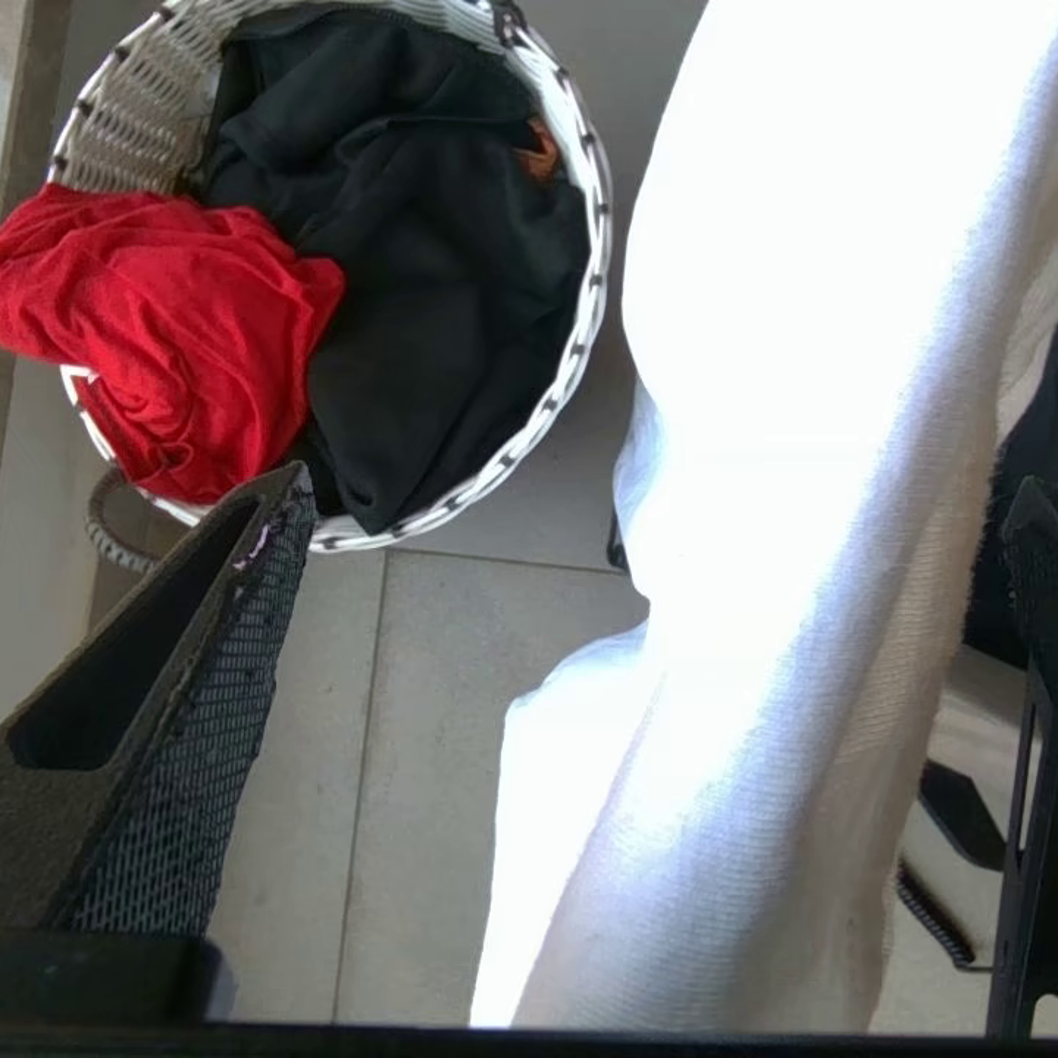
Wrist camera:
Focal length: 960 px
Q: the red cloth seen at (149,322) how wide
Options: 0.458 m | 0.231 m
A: 0.231 m
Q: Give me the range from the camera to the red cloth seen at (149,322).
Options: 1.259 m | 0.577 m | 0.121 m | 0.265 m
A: 0.577 m
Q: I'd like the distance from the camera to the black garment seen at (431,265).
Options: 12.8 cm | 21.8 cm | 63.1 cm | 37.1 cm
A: 63.1 cm
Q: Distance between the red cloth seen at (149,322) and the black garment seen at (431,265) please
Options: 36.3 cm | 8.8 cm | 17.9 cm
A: 17.9 cm
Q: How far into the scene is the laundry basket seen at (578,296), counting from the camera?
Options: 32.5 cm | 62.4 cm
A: 62.4 cm
